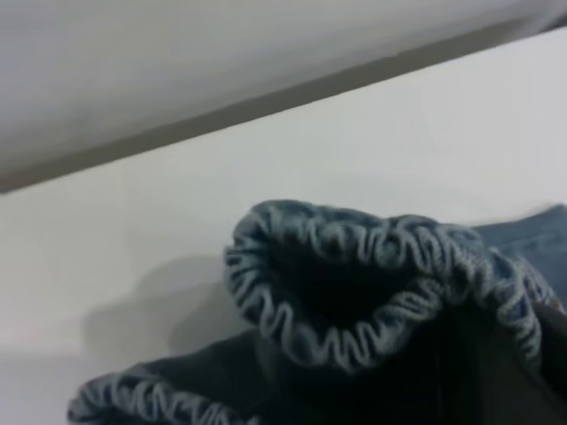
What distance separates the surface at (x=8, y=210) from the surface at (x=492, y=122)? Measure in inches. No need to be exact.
14 in.

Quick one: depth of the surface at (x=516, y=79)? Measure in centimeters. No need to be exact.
49 cm.

